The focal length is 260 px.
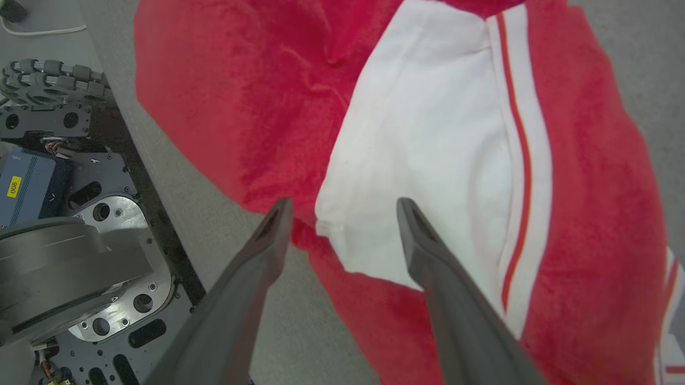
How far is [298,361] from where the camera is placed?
15.7cm

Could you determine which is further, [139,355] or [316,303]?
[139,355]

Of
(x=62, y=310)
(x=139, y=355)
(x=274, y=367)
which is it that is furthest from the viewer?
(x=139, y=355)

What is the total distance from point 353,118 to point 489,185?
0.271 feet

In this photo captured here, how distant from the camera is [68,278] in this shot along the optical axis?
242 mm

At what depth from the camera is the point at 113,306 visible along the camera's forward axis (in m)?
0.350

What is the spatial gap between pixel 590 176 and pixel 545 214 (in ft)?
0.093

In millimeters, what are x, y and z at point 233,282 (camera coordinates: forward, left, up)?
(69, 29, -25)

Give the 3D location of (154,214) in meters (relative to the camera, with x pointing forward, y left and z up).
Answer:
(0.381, 0.275, -0.037)

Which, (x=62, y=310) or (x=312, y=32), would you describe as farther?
(x=62, y=310)

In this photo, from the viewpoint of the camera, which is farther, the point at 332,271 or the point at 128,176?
the point at 128,176

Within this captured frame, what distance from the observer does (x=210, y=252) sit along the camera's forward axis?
0.172 metres

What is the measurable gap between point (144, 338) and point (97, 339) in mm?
64

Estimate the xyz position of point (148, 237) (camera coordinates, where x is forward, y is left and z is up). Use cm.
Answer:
(37.0, 27.6, -6.9)

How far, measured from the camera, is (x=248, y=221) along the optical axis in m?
0.172

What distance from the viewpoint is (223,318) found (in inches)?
2.42

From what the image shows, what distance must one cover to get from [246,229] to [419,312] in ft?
0.379

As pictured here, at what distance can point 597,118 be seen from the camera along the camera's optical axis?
123 millimetres

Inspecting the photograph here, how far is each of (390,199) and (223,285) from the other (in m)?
0.100

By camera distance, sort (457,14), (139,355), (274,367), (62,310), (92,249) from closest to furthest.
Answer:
(457,14) < (274,367) < (62,310) < (92,249) < (139,355)

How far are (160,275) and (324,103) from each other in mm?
364

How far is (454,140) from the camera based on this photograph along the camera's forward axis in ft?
0.467

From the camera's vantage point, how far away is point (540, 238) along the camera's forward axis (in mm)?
124
